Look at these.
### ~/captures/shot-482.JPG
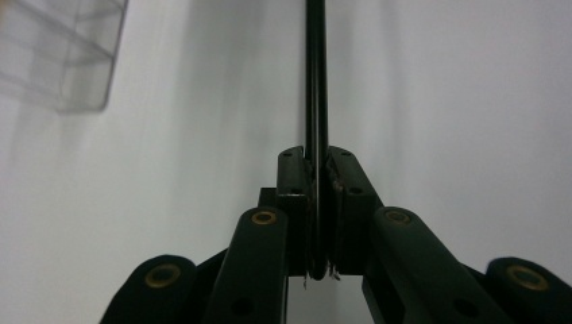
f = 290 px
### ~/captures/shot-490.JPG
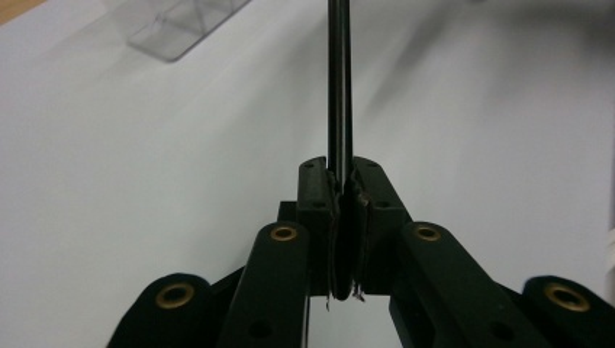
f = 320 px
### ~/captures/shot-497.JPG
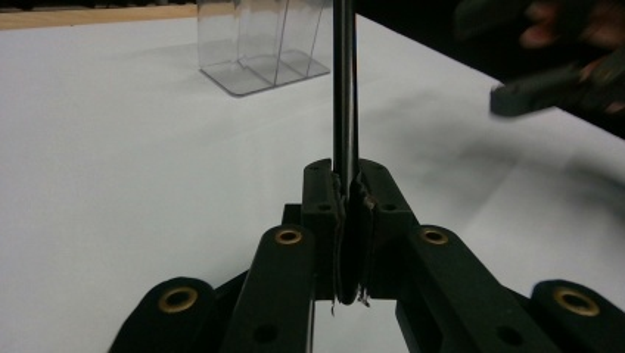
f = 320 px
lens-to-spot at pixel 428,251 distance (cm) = 7
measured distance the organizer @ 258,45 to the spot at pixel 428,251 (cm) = 23
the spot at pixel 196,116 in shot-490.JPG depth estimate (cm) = 23
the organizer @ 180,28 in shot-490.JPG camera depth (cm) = 26
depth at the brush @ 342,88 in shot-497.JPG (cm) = 10
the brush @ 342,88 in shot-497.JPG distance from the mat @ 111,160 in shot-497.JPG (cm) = 15
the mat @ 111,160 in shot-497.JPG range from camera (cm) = 19
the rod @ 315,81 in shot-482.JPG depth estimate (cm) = 10
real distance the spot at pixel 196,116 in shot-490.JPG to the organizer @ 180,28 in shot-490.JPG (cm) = 8
